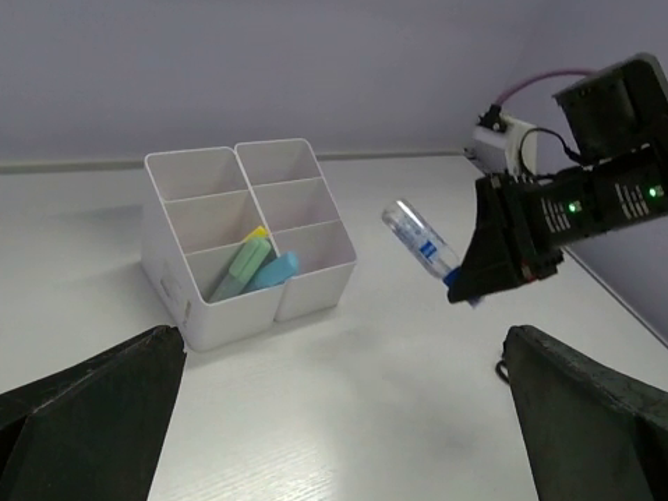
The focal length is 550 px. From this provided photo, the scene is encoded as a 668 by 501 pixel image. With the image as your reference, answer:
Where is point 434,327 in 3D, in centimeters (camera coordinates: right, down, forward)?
(12.3, 9.4, 66.1)

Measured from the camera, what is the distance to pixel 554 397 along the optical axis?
0.112 m

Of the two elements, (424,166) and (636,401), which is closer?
(636,401)

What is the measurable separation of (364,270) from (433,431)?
237mm

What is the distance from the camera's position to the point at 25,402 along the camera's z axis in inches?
3.67

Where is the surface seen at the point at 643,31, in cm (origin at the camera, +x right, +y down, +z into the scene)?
(46.6, -32.9, 80.4)

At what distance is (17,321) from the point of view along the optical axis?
1.666 ft

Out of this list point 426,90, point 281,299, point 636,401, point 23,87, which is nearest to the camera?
point 636,401

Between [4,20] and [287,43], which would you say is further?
[287,43]

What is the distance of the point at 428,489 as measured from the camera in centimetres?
49.0

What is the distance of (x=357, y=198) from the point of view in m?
0.832

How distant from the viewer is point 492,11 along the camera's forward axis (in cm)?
89.5

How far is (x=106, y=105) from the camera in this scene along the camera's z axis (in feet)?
2.295

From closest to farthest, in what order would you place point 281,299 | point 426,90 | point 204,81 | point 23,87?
point 281,299, point 23,87, point 204,81, point 426,90

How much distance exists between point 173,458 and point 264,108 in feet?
1.723

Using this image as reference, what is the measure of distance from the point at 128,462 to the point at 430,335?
1.823 ft

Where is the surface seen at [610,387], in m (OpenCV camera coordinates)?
(0.049, 0.024, 0.093)

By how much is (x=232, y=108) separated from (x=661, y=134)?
0.569 m

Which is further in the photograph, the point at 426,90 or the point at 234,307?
the point at 426,90

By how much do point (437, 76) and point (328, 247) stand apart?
460mm

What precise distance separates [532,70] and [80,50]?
73.6 cm

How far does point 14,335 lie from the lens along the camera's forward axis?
0.495 metres

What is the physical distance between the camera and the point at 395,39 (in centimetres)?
84.1
